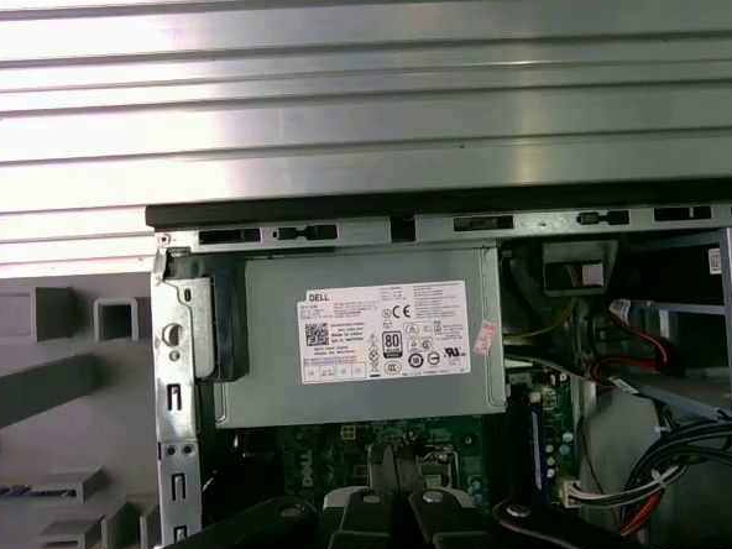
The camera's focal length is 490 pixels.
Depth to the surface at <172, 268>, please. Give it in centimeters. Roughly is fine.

21 cm

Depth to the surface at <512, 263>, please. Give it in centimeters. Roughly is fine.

38 cm

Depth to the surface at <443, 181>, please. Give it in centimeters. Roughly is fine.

39 cm

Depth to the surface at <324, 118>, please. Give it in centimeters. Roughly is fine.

38 cm

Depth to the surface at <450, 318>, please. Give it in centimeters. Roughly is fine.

22 cm

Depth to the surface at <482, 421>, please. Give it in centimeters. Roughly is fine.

36 cm

